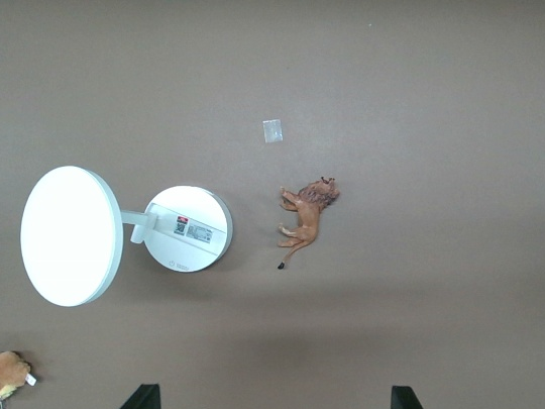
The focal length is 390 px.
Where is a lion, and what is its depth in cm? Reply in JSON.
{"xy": [320, 194], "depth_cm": 53.8}
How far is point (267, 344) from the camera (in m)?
0.579
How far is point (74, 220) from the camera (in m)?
0.322
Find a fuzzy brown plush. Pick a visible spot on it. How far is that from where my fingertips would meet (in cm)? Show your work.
Where the fingertips would meet: pixel (277, 394), depth ≈ 16.4 cm
Fuzzy brown plush: pixel (3, 373), depth ≈ 56.2 cm
Forward = object depth − fingertip depth = 56.2 − 16.4 = 39.8 cm
Right of the fingertips ≈ -42.2 cm
Down from the fingertips ≈ 12.1 cm
Total distance = √(forward² + right² + down²) = √(39.8² + (-42.2)² + 12.1²) = 59.3 cm
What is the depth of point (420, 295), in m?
0.566
